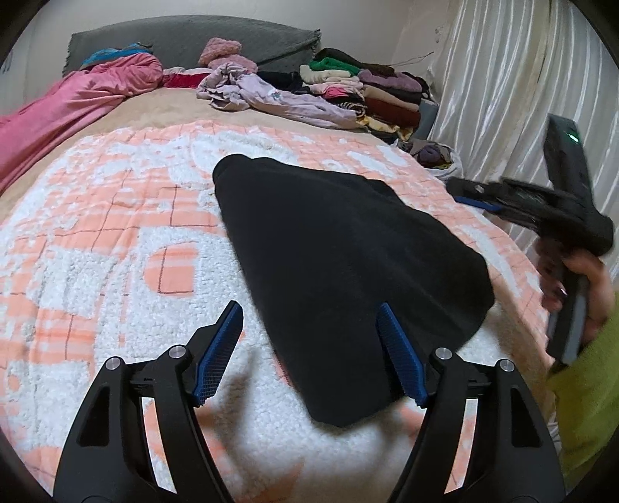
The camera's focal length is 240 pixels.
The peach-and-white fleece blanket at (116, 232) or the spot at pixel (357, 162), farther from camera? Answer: The spot at pixel (357, 162)
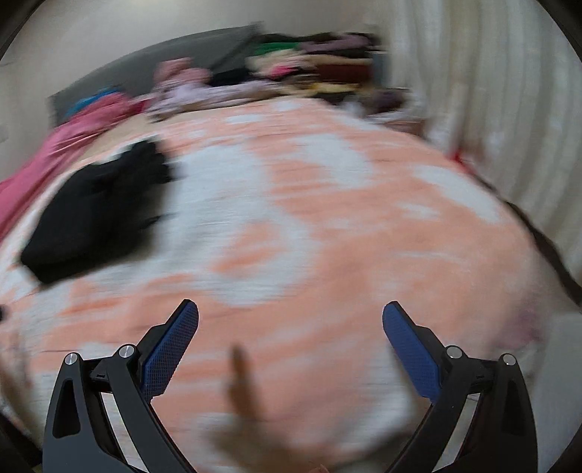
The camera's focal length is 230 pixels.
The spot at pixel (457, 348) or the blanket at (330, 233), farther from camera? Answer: The blanket at (330, 233)
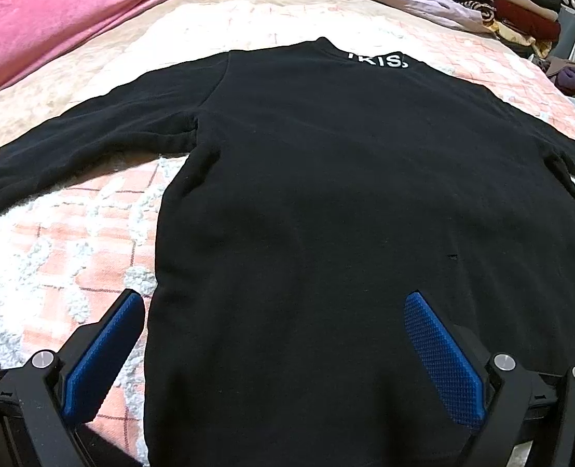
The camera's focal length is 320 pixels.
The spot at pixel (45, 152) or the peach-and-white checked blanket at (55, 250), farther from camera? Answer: The spot at pixel (45, 152)
